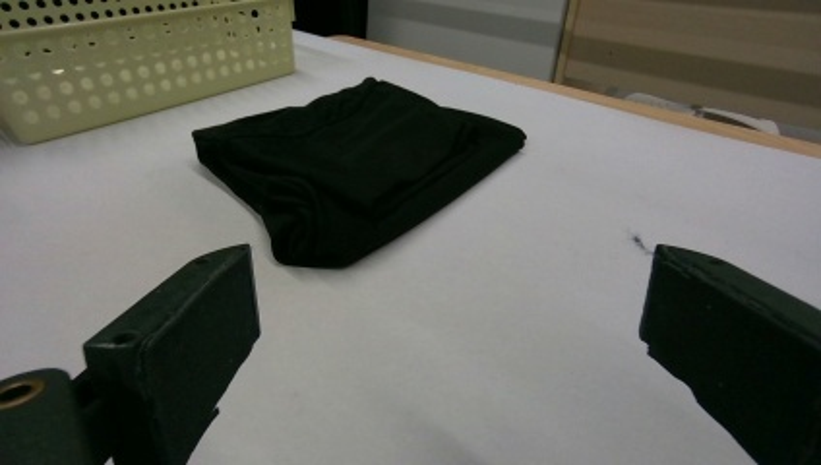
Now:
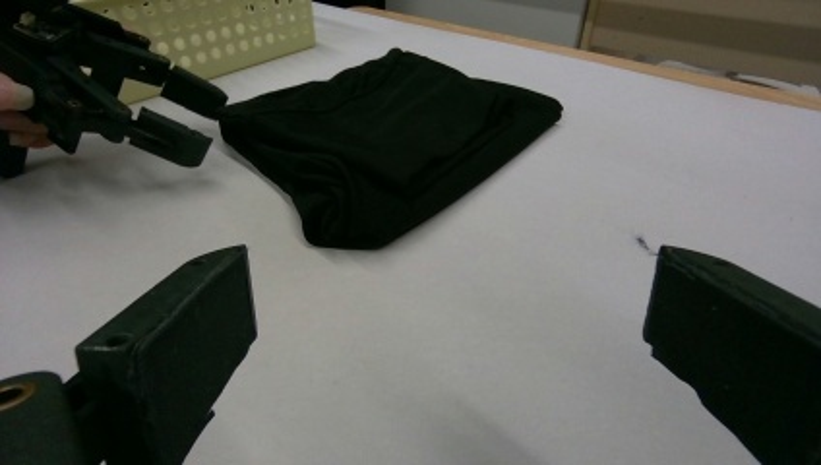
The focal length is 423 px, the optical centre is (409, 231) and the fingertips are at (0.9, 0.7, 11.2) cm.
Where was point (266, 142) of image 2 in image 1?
[239, 164]
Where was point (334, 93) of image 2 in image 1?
[309, 119]
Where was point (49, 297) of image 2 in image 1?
[14, 312]
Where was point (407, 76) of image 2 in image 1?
[380, 104]
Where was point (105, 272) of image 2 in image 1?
[73, 288]
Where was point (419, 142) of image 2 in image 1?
[387, 167]
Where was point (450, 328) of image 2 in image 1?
[409, 342]
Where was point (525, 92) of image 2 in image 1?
[491, 121]
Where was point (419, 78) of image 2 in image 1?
[391, 106]
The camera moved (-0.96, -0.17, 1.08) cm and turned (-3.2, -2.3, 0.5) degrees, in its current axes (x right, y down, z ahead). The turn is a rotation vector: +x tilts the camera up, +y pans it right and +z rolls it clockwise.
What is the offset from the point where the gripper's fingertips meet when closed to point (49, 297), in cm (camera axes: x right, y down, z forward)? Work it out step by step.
Match in image 1: (14, 312)
Lens distortion: small
Without the rotation = (14, 312) rotated by (3.2, 2.3, -0.5) degrees = (49, 289)
Parallax in y = 289 - 297 = -8 px, too small to triangulate
Depth by eye ≈ 19.3 cm
Right of the camera ≈ -16.7 cm
Down from the camera ≈ 3.0 cm
Offset = (right, down, depth) - fingertips = (-16.7, 3.0, 19.3) - (0.9, 0.7, 11.2) = (-17.6, 2.3, 8.1) cm
Between the fingers? no
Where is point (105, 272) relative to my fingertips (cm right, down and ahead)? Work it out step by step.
Match in image 1: (73, 288)
Lens distortion: small
Without the rotation = (73, 288) rotated by (3.2, 2.3, -0.5) degrees = (102, 265)
Parallax in y = 265 - 272 = -7 px, too small to triangulate
Depth by eye ≈ 20.4 cm
Right of the camera ≈ -14.9 cm
Down from the camera ≈ 2.0 cm
Offset = (right, down, depth) - fingertips = (-14.9, 2.0, 20.4) - (0.9, 0.7, 11.2) = (-15.8, 1.3, 9.2) cm
Between the fingers? no
